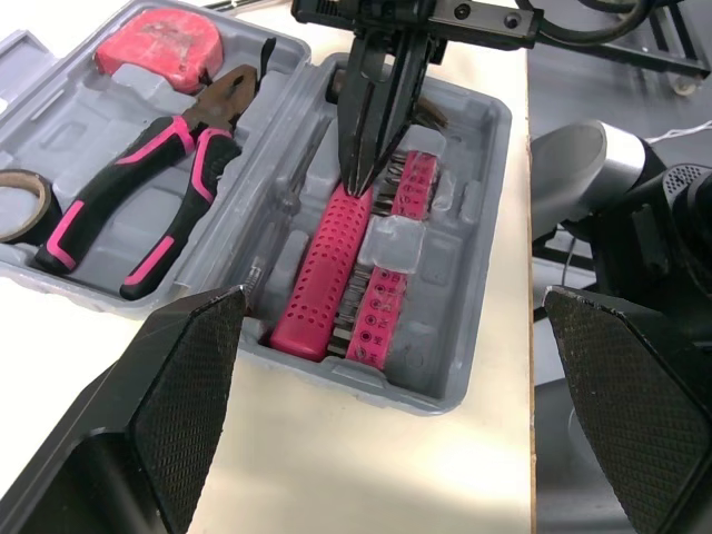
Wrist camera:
nearer to lens (the spot at (36, 359) / the spot at (596, 144)) = spot at (36, 359)
measured distance the spot at (414, 263) to the spot at (266, 452) (millimeters) = 101
farther from viewpoint the spot at (607, 406) vs the spot at (435, 203) = spot at (435, 203)
